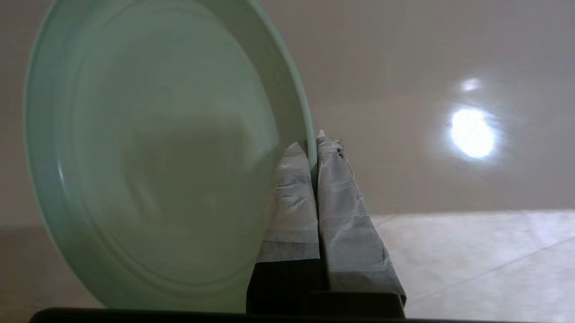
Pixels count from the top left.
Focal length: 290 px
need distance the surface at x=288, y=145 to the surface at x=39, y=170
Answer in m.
0.158 meters

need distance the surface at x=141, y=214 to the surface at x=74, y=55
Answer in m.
0.101 meters

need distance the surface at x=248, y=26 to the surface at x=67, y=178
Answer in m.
0.154 meters

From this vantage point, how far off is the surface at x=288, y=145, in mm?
148 millimeters

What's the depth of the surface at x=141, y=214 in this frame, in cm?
18.7 centimeters

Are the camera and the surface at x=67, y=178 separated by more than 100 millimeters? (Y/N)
Y

